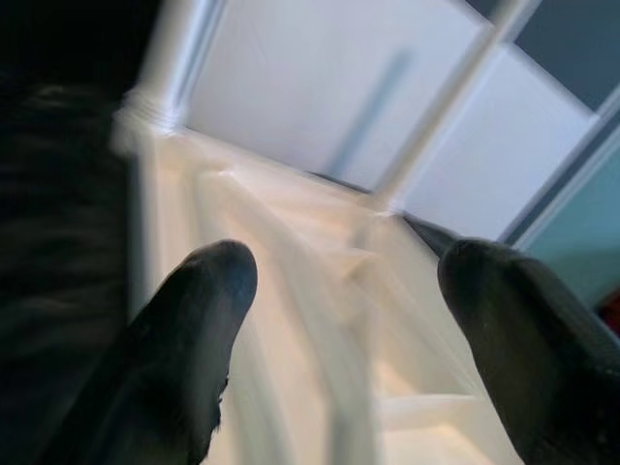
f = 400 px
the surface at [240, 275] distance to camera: 9.2 cm
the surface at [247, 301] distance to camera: 9.6 cm
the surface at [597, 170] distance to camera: 85.6 cm
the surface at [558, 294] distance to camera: 6.7 cm
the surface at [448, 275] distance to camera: 9.8 cm
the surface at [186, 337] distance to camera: 6.4 cm
